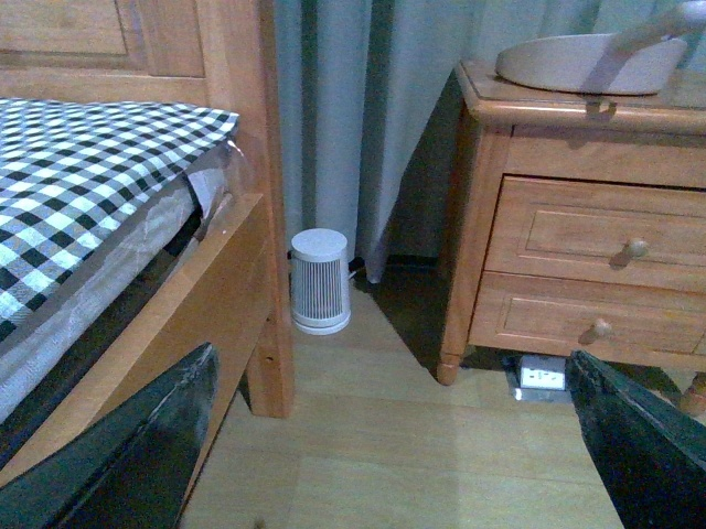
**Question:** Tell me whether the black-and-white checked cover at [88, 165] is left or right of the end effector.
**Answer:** Left.

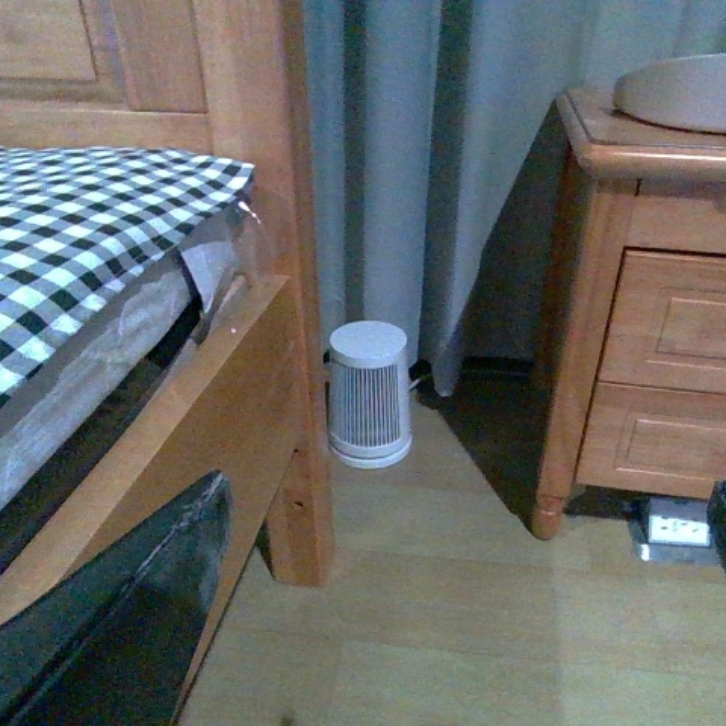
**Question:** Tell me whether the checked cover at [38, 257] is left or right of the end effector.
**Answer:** Left.

